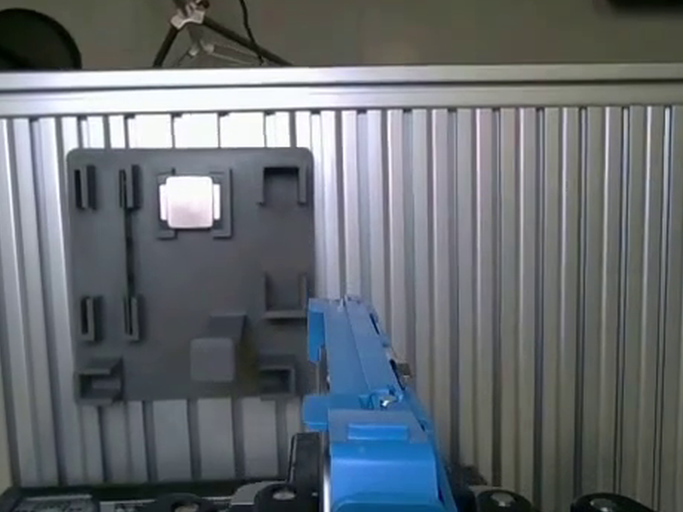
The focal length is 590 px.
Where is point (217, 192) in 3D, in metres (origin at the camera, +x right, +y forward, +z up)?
(-0.103, 0.486, 0.053)

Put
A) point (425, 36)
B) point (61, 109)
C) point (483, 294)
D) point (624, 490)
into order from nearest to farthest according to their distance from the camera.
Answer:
point (61, 109) → point (483, 294) → point (624, 490) → point (425, 36)

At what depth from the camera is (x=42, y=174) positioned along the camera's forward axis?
48.0cm

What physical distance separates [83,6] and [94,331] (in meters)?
1.015

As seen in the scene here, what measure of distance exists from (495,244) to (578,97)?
152 millimetres

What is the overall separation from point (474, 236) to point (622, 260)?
0.473ft

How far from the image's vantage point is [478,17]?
53.58 inches

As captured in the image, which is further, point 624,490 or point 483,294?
point 624,490

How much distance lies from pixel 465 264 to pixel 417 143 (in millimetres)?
116

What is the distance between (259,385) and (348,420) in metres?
0.384

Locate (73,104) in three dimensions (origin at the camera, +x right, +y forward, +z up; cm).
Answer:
(-22.4, 48.1, 12.7)

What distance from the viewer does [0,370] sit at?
1.574 ft

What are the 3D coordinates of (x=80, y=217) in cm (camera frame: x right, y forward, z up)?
(-21.7, 47.9, 3.2)

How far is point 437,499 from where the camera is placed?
104mm

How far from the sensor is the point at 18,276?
479mm

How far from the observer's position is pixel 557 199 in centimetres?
54.4

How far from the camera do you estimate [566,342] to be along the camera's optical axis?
1.808ft

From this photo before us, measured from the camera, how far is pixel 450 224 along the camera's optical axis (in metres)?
0.533

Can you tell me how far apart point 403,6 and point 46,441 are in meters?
1.175

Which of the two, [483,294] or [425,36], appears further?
[425,36]

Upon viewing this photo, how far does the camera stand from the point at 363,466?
10.5cm

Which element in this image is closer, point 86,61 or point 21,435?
point 21,435

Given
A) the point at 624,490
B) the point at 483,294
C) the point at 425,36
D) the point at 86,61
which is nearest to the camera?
the point at 483,294
